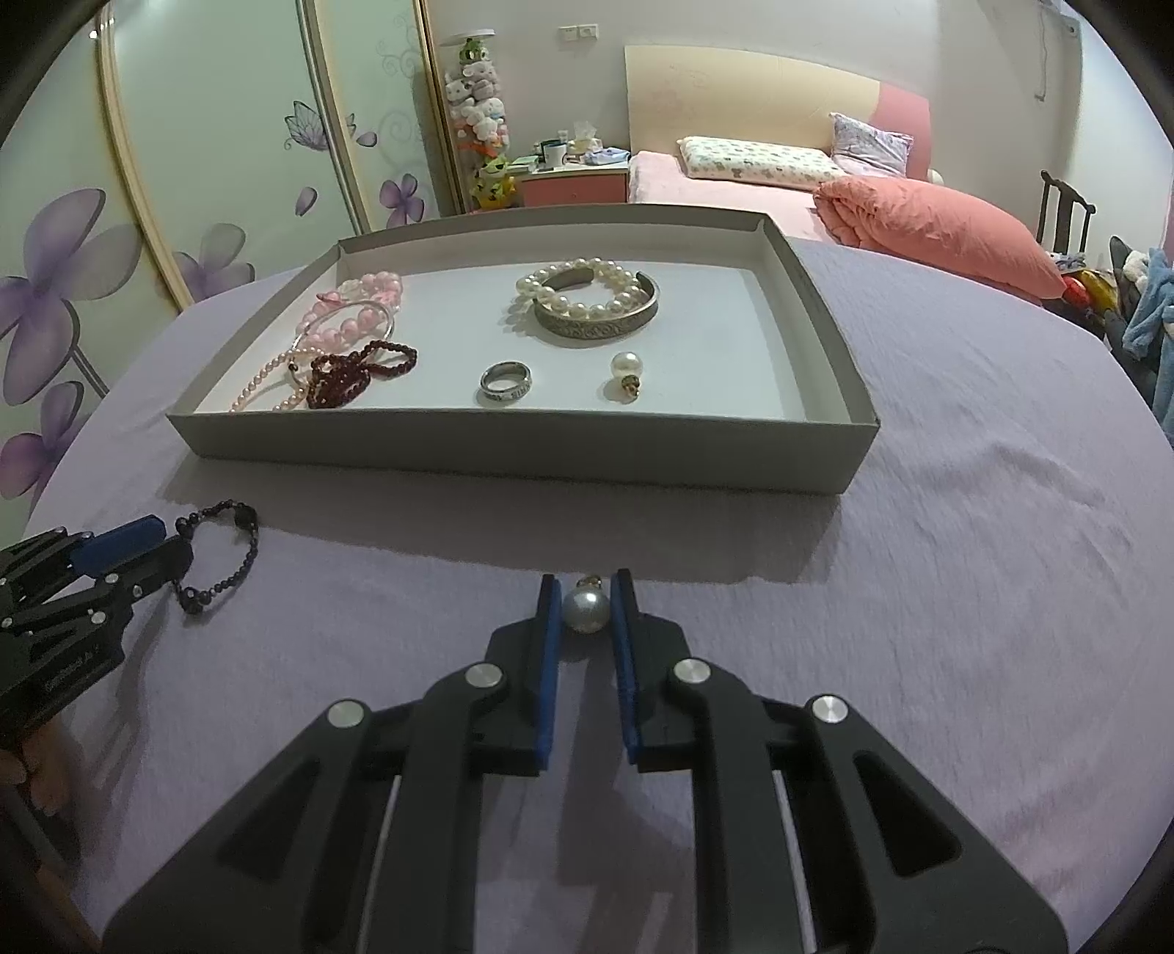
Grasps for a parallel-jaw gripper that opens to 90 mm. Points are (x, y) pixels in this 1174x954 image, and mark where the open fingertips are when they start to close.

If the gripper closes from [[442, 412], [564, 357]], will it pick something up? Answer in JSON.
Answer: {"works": true}

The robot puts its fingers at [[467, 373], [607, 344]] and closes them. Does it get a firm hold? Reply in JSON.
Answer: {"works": false, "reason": "slips"}

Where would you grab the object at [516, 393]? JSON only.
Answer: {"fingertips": [[459, 399], [556, 374]]}

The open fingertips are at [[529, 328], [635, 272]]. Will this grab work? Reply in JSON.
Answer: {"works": true}

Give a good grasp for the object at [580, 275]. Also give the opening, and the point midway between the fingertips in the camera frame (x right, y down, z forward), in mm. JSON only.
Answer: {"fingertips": [[513, 291], [648, 330]], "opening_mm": 89, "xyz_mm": [-6, -89, 225]}

